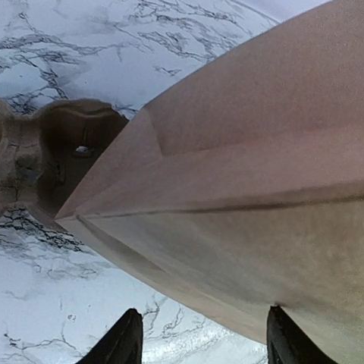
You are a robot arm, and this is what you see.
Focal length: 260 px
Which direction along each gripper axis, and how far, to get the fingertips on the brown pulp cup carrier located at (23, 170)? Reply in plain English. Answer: The fingertips need to go 12.8 cm to the left, 3.4 cm up and 8.1 cm forward.
